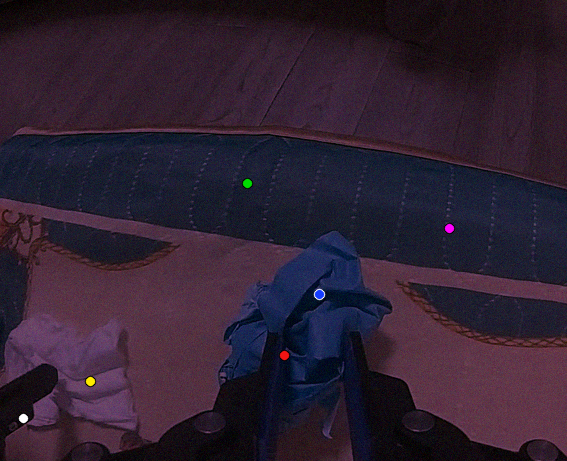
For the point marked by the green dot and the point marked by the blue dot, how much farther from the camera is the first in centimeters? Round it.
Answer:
About 6 cm.
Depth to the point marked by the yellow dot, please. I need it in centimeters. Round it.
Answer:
About 17 cm.
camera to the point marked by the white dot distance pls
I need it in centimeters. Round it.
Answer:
About 13 cm.
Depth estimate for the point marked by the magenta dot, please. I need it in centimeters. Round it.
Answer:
About 15 cm.
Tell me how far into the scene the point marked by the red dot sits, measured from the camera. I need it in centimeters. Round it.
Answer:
About 11 cm.
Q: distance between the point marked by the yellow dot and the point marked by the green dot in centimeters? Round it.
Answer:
About 12 cm.
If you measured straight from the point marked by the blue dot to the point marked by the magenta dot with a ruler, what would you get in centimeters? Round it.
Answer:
About 7 cm.
